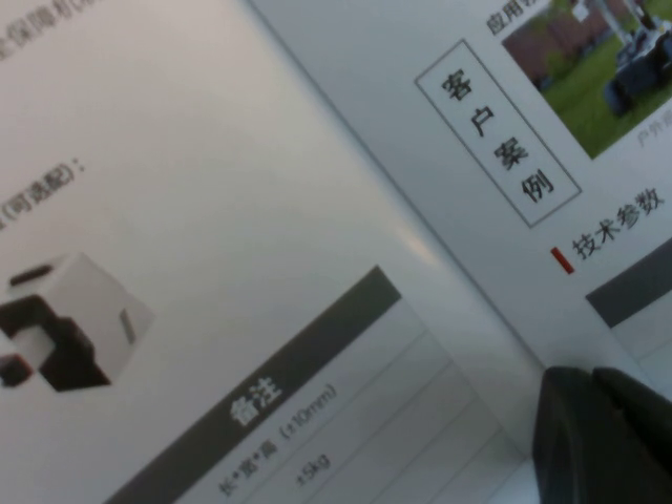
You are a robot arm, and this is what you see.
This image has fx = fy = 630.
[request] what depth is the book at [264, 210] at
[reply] Roughly 0.115 metres.
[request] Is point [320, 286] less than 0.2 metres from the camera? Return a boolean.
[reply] true
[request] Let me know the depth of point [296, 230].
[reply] Roughly 0.116 metres.
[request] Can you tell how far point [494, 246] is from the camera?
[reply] Roughly 0.120 metres from the viewpoint.
